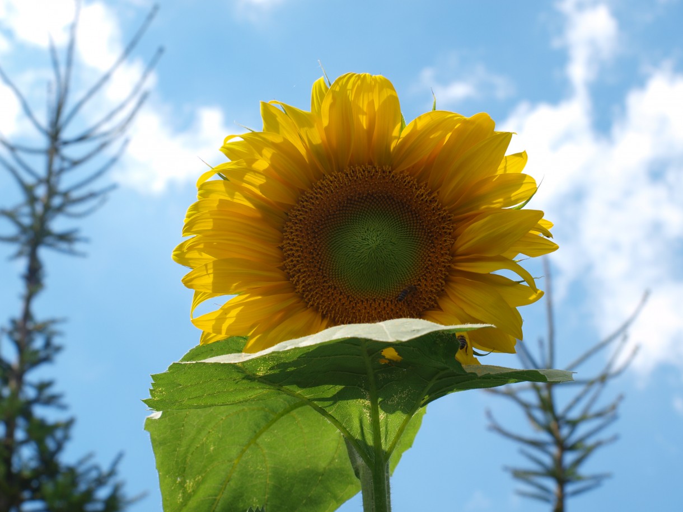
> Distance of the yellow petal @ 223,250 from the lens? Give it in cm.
~66.6 centimeters
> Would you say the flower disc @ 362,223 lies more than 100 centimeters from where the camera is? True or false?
False
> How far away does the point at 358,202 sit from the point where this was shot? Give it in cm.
~70.0 centimeters
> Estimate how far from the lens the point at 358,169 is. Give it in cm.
~69.0 centimeters
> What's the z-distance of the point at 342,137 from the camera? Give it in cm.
~66.8 centimeters
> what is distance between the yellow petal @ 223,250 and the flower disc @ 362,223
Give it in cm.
~10.4 centimeters
